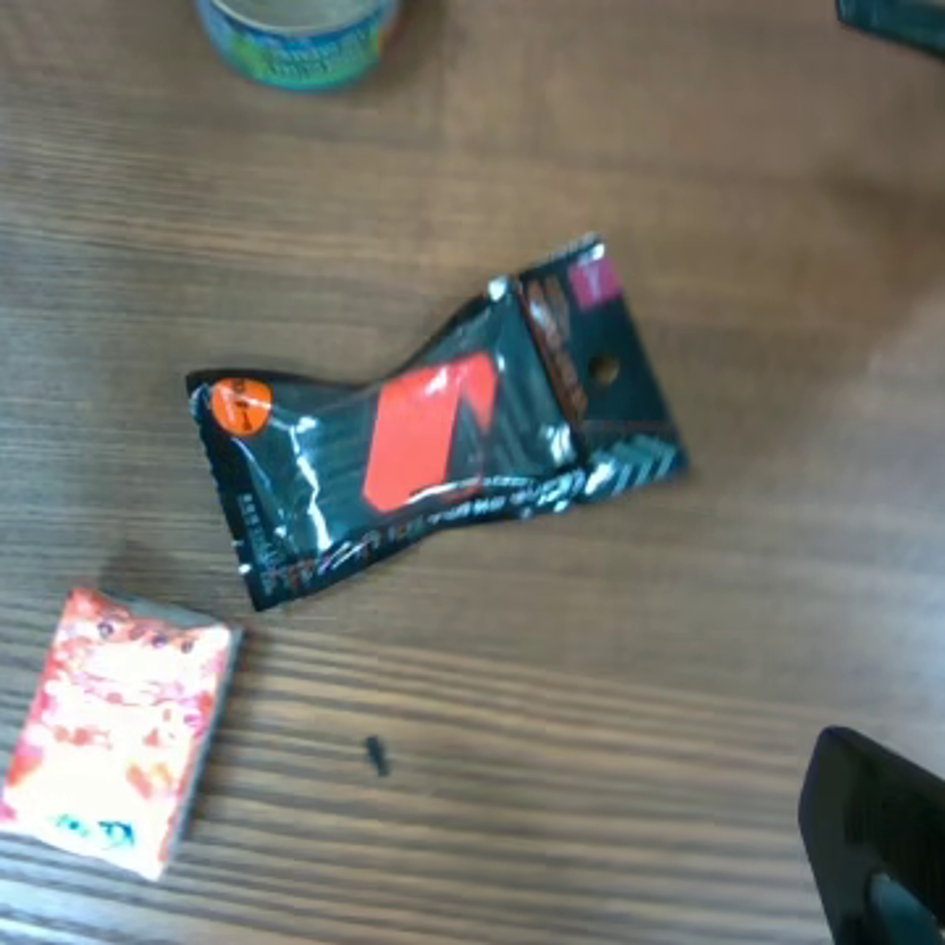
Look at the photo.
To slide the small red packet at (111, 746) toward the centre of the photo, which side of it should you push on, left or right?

Left.

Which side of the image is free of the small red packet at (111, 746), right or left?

Right.

